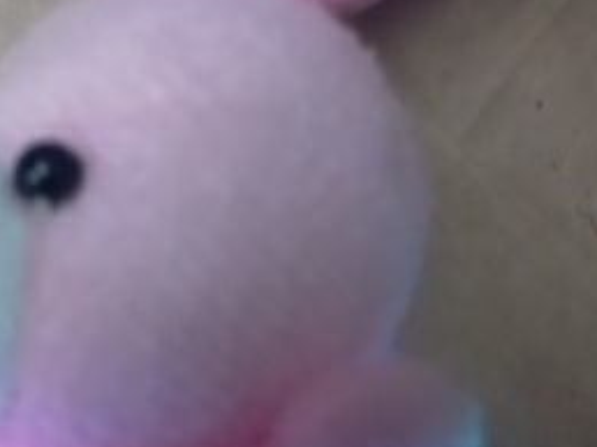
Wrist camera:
Operator: Is point 12,12 out past 190 millimeters from the camera?
a) Yes
b) No
Robot: b) No
Operator: Is point 540,255 out past 200 millimeters from the camera?
a) No
b) Yes
Robot: a) No
Operator: Is point 500,188 out past 40 millimeters from the camera?
a) Yes
b) No
Robot: a) Yes
Operator: Is point 533,72 out past 130 millimeters from the camera?
a) No
b) Yes
Robot: a) No
Operator: Is point 581,232 out past 200 millimeters from the camera?
a) Yes
b) No
Robot: b) No
Operator: Is point 524,276 out past 40 millimeters from the camera?
a) No
b) Yes
Robot: b) Yes
Operator: Guess how far point 447,311 is from the lens.
a) 38 millimeters
b) 84 millimeters
c) 184 millimeters
Robot: b) 84 millimeters
Operator: If I drew a straight line from point 524,276 to point 540,255, how long would it be?
Robot: 3 millimeters
